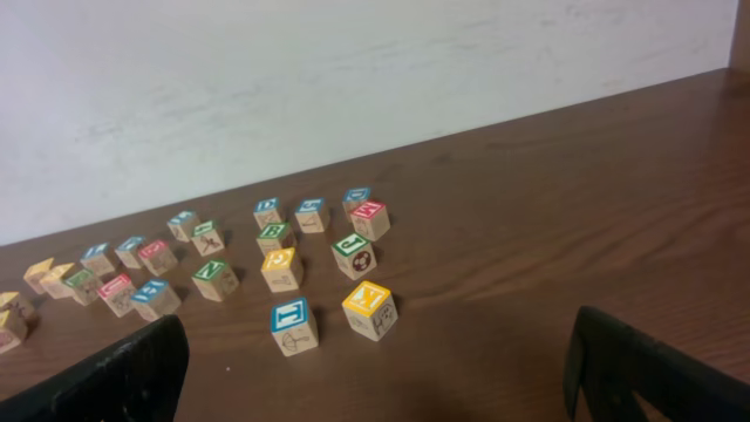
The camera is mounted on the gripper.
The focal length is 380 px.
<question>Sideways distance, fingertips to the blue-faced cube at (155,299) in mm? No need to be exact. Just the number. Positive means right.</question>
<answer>-218</answer>
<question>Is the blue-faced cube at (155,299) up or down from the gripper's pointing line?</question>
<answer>down</answer>
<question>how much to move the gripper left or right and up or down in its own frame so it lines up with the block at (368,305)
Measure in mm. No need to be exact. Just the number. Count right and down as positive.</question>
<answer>(-3, 120)</answer>
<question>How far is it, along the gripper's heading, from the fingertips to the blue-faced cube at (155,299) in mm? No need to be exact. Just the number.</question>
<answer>233</answer>
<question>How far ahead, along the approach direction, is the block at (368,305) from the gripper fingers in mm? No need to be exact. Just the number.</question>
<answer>167</answer>
